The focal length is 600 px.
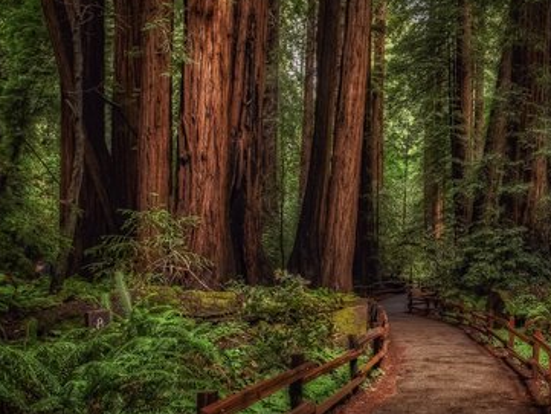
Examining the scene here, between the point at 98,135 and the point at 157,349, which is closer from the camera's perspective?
the point at 157,349

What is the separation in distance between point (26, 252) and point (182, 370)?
797 cm

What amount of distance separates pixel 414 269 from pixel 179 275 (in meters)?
26.7

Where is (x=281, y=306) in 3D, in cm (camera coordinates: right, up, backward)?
(10, -151, -924)

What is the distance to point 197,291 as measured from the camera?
9499mm

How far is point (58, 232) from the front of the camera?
10463 mm

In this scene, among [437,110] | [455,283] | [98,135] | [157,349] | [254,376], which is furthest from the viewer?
[437,110]

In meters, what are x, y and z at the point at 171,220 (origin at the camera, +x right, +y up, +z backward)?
(-1.62, -0.21, -9.57)

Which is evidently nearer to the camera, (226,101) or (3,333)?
(3,333)

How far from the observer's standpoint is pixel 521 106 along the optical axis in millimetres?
17254

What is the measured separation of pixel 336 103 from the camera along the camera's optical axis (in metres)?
14.4

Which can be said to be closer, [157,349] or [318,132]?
[157,349]

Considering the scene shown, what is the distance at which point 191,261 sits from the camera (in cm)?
981

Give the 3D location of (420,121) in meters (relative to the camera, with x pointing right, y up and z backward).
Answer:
(6.37, 3.76, -26.00)

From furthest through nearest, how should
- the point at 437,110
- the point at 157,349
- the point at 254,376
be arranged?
the point at 437,110 → the point at 254,376 → the point at 157,349

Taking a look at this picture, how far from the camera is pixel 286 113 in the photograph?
3049 cm

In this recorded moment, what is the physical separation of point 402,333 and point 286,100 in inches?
639

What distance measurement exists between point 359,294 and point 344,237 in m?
9.77

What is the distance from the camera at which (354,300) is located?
41.1ft

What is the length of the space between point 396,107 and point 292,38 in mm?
6986

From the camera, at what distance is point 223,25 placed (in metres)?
10.5

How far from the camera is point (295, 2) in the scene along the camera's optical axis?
76.3ft

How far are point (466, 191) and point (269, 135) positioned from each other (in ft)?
23.2
